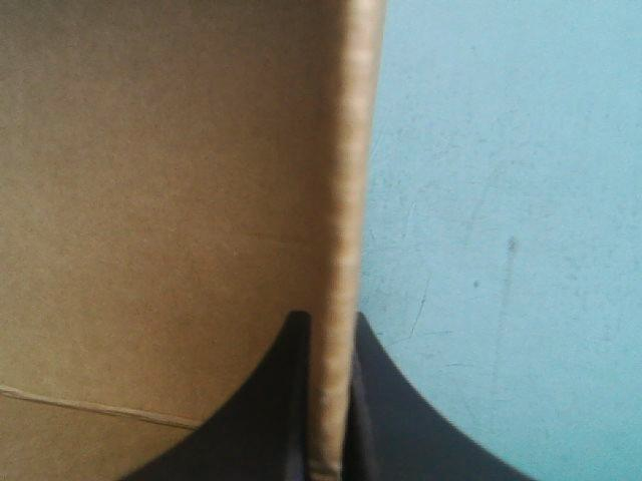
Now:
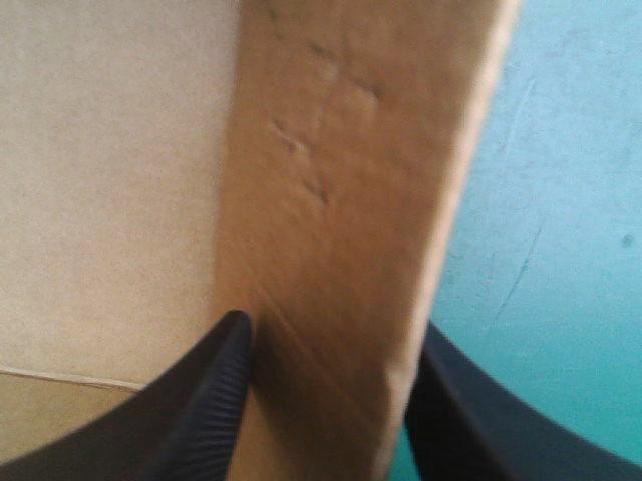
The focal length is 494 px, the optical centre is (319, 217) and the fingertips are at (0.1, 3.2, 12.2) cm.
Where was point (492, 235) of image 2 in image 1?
[404, 282]
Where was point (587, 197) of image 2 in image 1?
[451, 260]
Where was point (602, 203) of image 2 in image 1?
[459, 264]
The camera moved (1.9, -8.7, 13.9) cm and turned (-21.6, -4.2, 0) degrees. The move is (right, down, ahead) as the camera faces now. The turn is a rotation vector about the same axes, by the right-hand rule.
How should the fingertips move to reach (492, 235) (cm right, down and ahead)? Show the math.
In image 1: (404, 282)
Lens distortion: small
Without the rotation = (404, 282) rotated by (21.6, 4.2, 0) degrees = (445, 92)
Parallax in y = 92 - 235 = -143 px
Pixels from centre = 92 - 217 = -125 px
Depth = (focal length · move down - pixels from centre · move ahead) / parallax = (494 · (-8.7) - (-125) · 13.9) / (-143) = (-4297.8 - (-1737.5)) / (-143) = -2560.3 / (-143) = 17.9 cm
Right of the camera = (x - centre x) · depth / focal length = (492 - 319) · 17.9 / 494 = 6.3 cm
Down from the camera = (y - centre y) · depth / focal length = (235 - 217) · 17.9 / 494 = 0.7 cm
Offset = (right, down, depth) - fingertips = (6.3, 0.7, 17.9) - (0.1, 3.2, 12.2) = (6.2, -2.5, 5.7) cm
Is that point where the fingertips would close? no
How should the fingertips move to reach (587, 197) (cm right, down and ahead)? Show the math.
In image 1: (451, 260)
Lens distortion: small
Without the rotation = (451, 260) rotated by (21.6, 4.2, 0) degrees = (497, 68)
Parallax in y = 68 - 197 = -129 px
Pixels from centre = 68 - 217 = -149 px
Depth = (focal length · move down - pixels from centre · move ahead) / parallax = (494 · (-8.7) - (-149) · 13.9) / (-129) = (-4297.8 - (-2071.1)) / (-129) = -2226.7 / (-129) = 17.3 cm
Right of the camera = (x - centre x) · depth / focal length = (587 - 319) · 17.3 / 494 = 9.4 cm
Down from the camera = (y - centre y) · depth / focal length = (197 - 217) · 17.3 / 494 = -0.7 cm
Offset = (right, down, depth) - fingertips = (9.4, -0.7, 17.3) - (0.1, 3.2, 12.2) = (9.3, -3.9, 5.1) cm
Is that point where the fingertips would close? no
